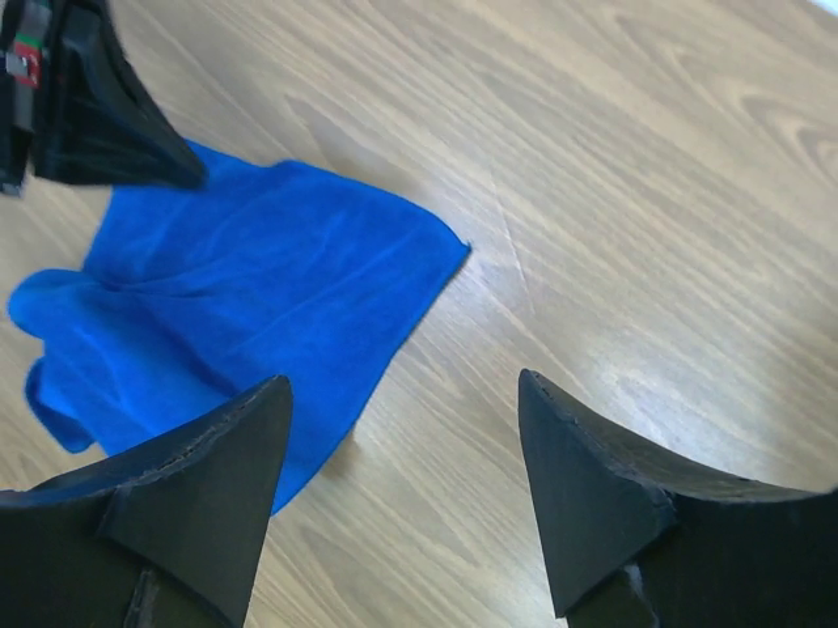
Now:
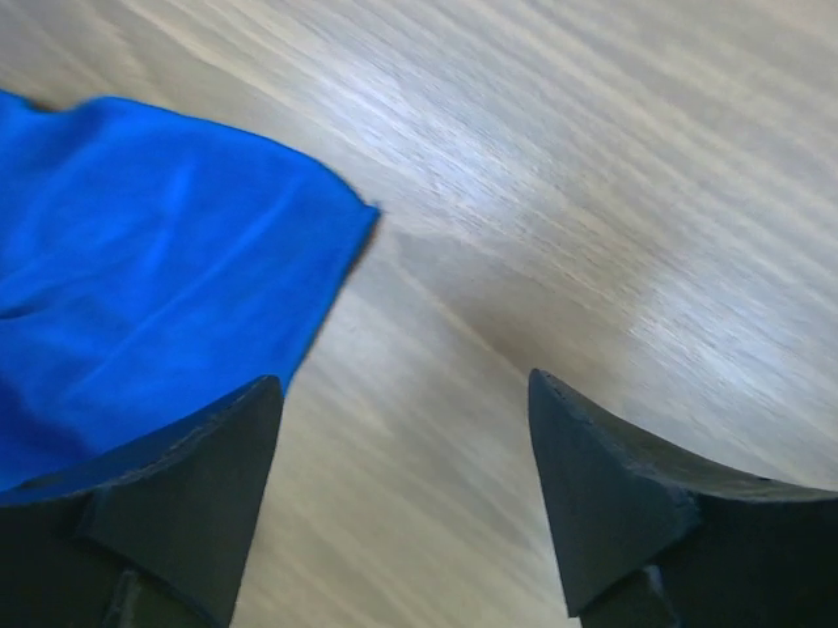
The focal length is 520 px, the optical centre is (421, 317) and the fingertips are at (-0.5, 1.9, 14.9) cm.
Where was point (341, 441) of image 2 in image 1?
[424, 401]
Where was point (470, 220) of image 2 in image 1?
[529, 258]
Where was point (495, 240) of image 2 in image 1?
[543, 271]
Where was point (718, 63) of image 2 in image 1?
[677, 184]
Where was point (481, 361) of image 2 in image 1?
[529, 348]
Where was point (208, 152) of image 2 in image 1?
[358, 202]
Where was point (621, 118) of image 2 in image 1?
[623, 208]
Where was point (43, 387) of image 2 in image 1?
[211, 346]
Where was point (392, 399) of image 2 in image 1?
[465, 372]
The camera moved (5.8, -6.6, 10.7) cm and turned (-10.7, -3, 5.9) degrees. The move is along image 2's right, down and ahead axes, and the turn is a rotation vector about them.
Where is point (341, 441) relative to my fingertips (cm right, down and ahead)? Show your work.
Same point in image 1: (424, 401)
Lens distortion: small
Without the rotation = (424, 401) rotated by (10.7, 3, -5.9) degrees = (455, 301)
Parallax in y = 301 − 441 = -140 px
Pixels from centre = 301 − 317 = -16 px
Depth = (focal length × move down − pixels from centre × move ahead) ÷ parallax = (520 × (-6.6) − (-16) × 10.7) ÷ (-140) = (-3432 − (-171.2)) ÷ (-140) = -3260.8 ÷ (-140) = 23.3 cm
Right of the camera = (x − centre x) × depth ÷ focal length = (341 − 421) × 23.3 ÷ 520 = -3.6 cm
Down from the camera = (y − centre y) × depth ÷ focal length = (441 − 317) × 23.3 ÷ 520 = 5.6 cm
Offset = (right, down, depth) − fingertips = (-3.6, 5.6, 23.3) − (-0.5, 1.9, 14.9) = (-3.1, 3.7, 8.4) cm
Is that point where the fingertips would close? no
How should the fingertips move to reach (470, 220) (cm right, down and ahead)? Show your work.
Same point in image 1: (529, 258)
Lens distortion: small
Without the rotation = (529, 258) rotated by (10.7, 3, -5.9) degrees = (551, 142)
Parallax in x = 551 − 470 = 81 px
Pixels from centre = 551 − 421 = 130 px
Depth = (focal length × move right − pixels from centre × move ahead) ÷ parallax = (520 × 5.8 − 130 × 10.7) ÷ 81 = (3016 − 1391) ÷ 81 = 1625 ÷ 81 = 20.1 cm
Right of the camera = (x − centre x) × depth ÷ focal length = (470 − 421) × 20.1 ÷ 520 = 1.9 cm
Down from the camera = (y − centre y) × depth ÷ focal length = (220 − 317) × 20.1 ÷ 520 = -3.7 cm
Offset = (right, down, depth) − fingertips = (1.9, -3.7, 20.1) − (-0.5, 1.9, 14.9) = (2.4, -5.6, 5.2) cm
Is that point where the fingertips would close? no
